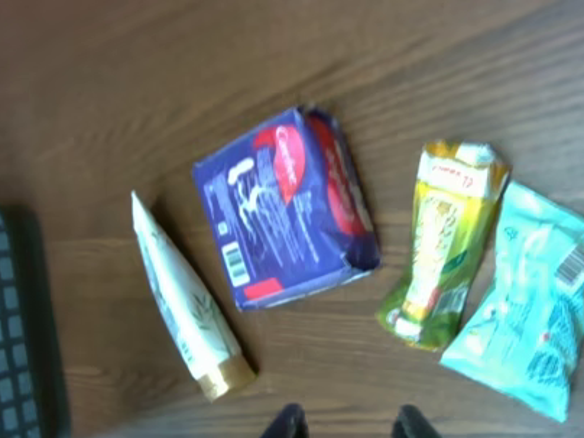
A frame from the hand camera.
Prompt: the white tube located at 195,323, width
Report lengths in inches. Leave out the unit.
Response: 1.8

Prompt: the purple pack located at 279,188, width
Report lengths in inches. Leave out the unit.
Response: 4.9

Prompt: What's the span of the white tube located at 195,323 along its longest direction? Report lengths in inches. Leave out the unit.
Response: 7.8

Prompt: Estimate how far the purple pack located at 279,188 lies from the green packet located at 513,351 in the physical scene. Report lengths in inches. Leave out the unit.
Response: 7.7

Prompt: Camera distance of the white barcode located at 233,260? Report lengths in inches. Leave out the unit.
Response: 14.8

